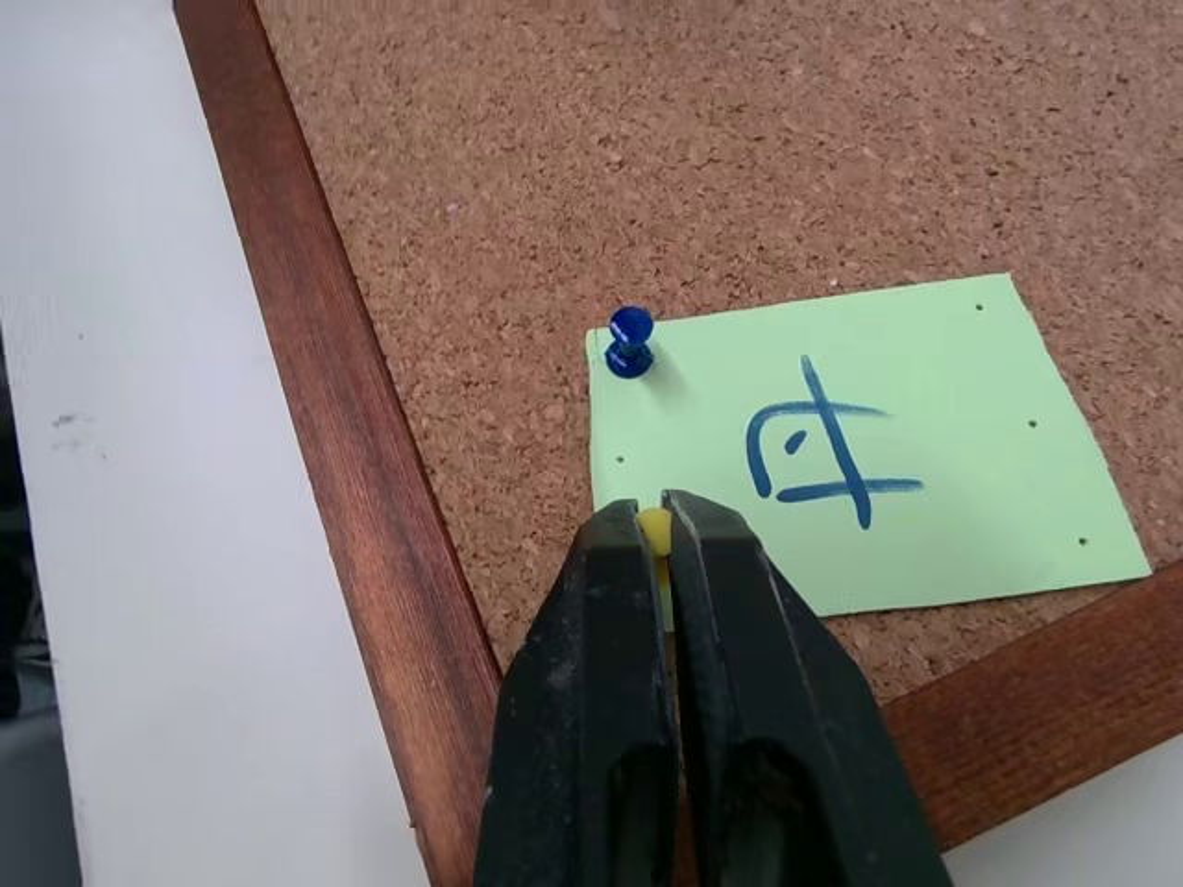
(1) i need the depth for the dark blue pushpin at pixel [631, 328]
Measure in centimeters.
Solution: ~11.3 cm
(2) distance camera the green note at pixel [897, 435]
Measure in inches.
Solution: ~4.5 in
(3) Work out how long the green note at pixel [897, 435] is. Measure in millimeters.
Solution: ~76 mm
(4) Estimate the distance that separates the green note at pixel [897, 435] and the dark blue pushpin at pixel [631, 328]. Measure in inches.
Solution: ~1.8 in
